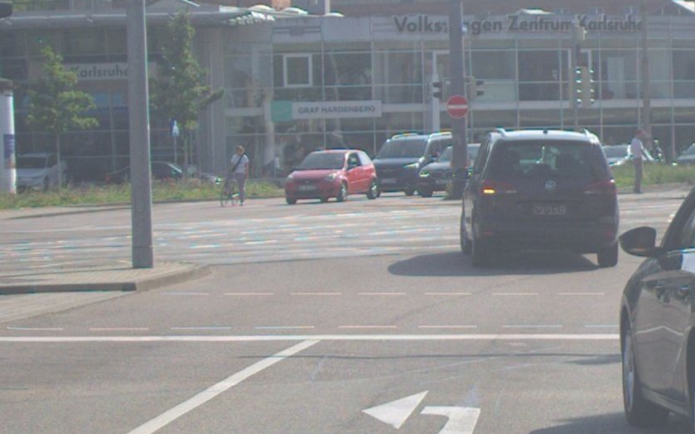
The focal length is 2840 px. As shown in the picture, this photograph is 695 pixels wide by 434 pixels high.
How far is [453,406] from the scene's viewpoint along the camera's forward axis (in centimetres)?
1651

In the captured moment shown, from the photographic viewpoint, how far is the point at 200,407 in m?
16.3

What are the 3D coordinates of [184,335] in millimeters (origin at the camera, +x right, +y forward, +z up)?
(-1301, 22735, -939)

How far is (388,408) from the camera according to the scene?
1625 cm

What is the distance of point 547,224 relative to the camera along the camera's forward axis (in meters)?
34.9

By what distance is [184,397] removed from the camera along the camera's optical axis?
1702 cm

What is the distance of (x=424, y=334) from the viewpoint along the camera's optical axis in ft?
74.9

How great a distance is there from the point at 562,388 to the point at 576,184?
17120 millimetres

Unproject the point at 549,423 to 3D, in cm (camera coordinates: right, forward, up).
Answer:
(110, 1542, -112)

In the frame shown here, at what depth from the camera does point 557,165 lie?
34.9 metres

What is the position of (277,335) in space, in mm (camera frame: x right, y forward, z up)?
(-565, 22811, -938)

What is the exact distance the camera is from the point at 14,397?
55.9 ft

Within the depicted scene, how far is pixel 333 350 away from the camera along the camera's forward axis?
68.6 feet
